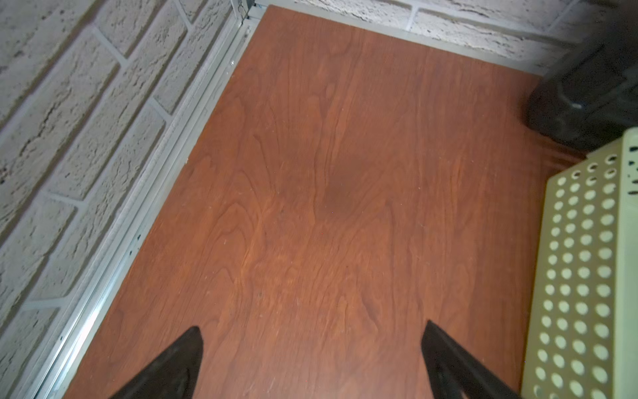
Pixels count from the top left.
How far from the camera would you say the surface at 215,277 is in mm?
259

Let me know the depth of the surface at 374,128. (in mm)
311

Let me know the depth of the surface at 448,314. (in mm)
244

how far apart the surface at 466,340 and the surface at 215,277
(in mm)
281

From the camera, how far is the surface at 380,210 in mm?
278

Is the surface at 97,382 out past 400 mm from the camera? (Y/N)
N

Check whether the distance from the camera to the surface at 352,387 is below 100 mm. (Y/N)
N

